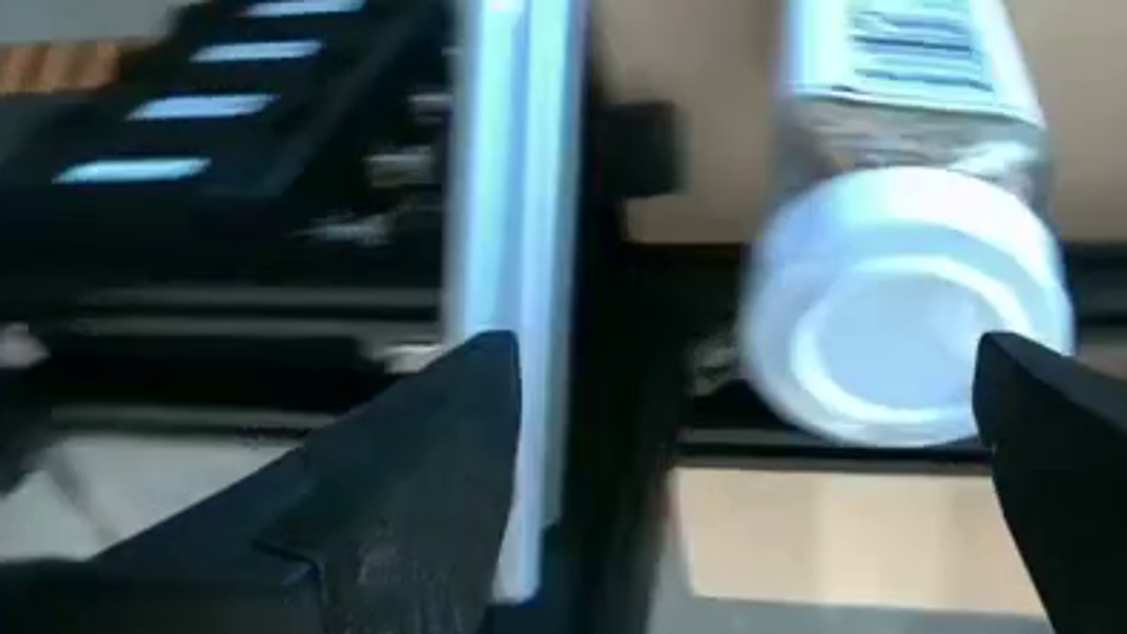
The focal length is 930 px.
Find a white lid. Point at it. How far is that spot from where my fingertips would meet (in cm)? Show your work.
Where the fingertips would meet: pixel (754, 366), depth ≈ 10.9 cm
White lid: pixel (907, 265), depth ≈ 13.2 cm
Forward = object depth − fingertip depth = 13.2 − 10.9 = 2.3 cm
Right of the fingertips ≈ 2.4 cm
Down from the fingertips ≈ -1.0 cm
Straight-line distance = √(forward² + right² + down²) = √(2.3² + 2.4² + (-1.0)²) = 3.5 cm
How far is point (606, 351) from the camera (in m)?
0.250
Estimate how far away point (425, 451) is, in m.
0.076
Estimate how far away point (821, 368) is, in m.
0.147
